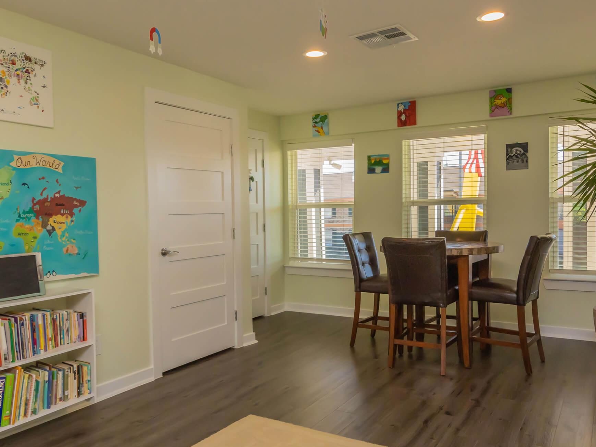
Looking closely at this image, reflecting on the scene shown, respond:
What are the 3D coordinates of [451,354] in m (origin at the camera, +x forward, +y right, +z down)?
(4.08, 1.25, 1.07)

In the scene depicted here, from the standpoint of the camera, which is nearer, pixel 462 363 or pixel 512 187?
pixel 462 363

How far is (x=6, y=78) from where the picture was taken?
2.76 m

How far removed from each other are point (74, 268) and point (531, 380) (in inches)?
122

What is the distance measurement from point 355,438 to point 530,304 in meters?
2.69

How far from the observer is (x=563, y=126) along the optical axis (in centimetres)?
447

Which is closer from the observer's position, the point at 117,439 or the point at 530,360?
the point at 117,439

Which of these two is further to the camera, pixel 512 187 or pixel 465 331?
pixel 512 187

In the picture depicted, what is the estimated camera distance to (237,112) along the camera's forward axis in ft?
14.7

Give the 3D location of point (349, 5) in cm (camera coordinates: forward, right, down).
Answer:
(274, 28, -120)

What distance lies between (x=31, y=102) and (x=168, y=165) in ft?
3.60

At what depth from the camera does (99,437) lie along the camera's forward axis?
2683 mm

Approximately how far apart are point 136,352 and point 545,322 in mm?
3548

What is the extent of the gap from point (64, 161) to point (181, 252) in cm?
115

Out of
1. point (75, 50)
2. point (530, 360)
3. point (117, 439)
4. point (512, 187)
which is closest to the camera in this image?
point (117, 439)

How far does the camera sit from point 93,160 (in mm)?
3213

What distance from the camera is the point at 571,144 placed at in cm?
428

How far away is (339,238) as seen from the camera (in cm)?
578

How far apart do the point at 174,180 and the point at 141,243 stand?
22.7 inches

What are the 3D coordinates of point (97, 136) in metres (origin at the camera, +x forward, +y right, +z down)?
(3.25, -1.31, -0.57)

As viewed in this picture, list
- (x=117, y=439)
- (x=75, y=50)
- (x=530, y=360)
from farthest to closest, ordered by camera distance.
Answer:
(x=530, y=360) > (x=75, y=50) > (x=117, y=439)

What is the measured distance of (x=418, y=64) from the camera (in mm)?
3885

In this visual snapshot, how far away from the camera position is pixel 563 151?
4391 millimetres
